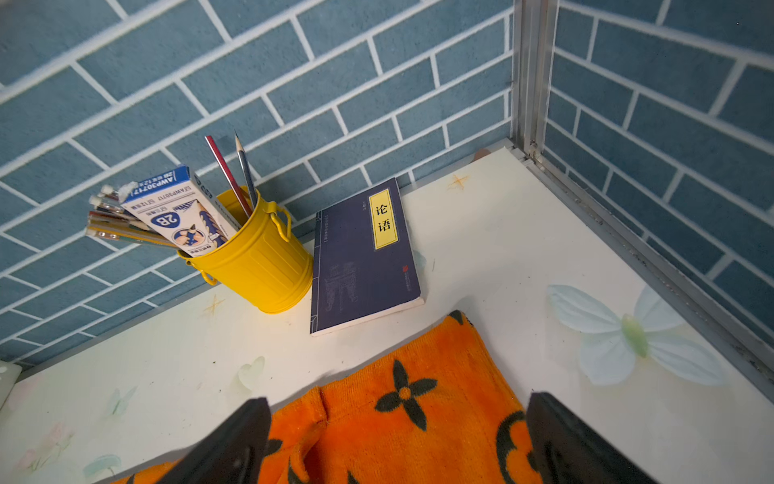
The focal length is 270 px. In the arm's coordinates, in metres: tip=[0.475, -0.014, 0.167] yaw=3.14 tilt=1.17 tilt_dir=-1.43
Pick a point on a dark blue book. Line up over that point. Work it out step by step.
Dark blue book: pixel (367, 281)
Spot straight below the gripper: (456, 450)
Gap right in the picture ≈ -0.078 m
Gap up in the picture ≈ 0.152 m
Picture right, in the arm's axes = (cos(yaw), sin(yaw)) = (cos(3.14), sin(3.14)) = (-1.000, 0.002)
Picture up, in the arm's axes = (-sin(yaw), cos(yaw)) = (-0.002, -1.000)
Move = gap right · picture right + gap up · picture up = -0.078 · (-1.000, 0.002) + 0.152 · (-0.002, -1.000) = (0.078, -0.152) m
New position = tip + move = (0.475, -0.014) + (0.078, -0.152) = (0.553, -0.166) m
Distance to move = √(0.078² + (-0.152)²) = 0.171 m
Lined up already (within 0.02 m)? 0.171 ≥ 0.02, so no
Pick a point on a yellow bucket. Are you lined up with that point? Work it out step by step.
Yellow bucket: pixel (262, 263)
Spot straight below the gripper: (456, 450)
Gap right in the picture ≈ -0.173 m
Gap up in the picture ≈ 0.152 m
Picture right, in the arm's axes = (cos(yaw), sin(yaw)) = (cos(3.14), sin(3.14)) = (-1.000, 0.002)
Picture up, in the arm's axes = (-sin(yaw), cos(yaw)) = (-0.002, -1.000)
Move = gap right · picture right + gap up · picture up = -0.173 · (-1.000, 0.002) + 0.152 · (-0.002, -1.000) = (0.173, -0.152) m
New position = tip + move = (0.475, -0.014) + (0.173, -0.152) = (0.648, -0.166) m
Distance to move = √(0.173² + (-0.152)²) = 0.230 m
Lined up (within 0.02 m)? 0.230 ≥ 0.02, so no
